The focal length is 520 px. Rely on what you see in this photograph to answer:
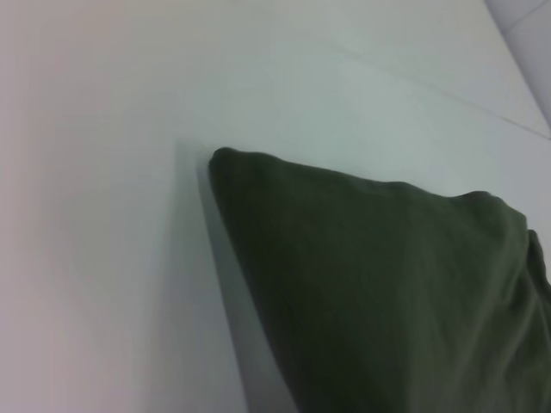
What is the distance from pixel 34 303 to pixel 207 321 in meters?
0.068

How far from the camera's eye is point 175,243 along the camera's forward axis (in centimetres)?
22.3

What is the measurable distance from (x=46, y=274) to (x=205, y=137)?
0.112 metres

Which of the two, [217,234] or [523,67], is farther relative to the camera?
[523,67]

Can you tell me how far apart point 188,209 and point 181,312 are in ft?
0.160

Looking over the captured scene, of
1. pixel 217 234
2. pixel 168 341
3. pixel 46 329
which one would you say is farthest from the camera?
pixel 217 234

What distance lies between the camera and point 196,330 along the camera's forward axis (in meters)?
0.211

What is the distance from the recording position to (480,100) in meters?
0.593

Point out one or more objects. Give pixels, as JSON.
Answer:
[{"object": "shirt", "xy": [379, 285]}]

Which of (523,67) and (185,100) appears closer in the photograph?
(185,100)

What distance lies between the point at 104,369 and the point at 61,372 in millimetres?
15

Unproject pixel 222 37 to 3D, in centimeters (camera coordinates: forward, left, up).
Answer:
(31.7, 2.8, 10.4)

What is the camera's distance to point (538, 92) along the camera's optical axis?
778mm

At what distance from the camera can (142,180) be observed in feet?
0.743

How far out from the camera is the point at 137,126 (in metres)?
0.238

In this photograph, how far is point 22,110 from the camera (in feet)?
0.667

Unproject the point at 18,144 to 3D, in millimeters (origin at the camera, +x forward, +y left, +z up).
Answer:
(196, 93, 24)

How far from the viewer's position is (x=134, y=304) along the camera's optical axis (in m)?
0.198
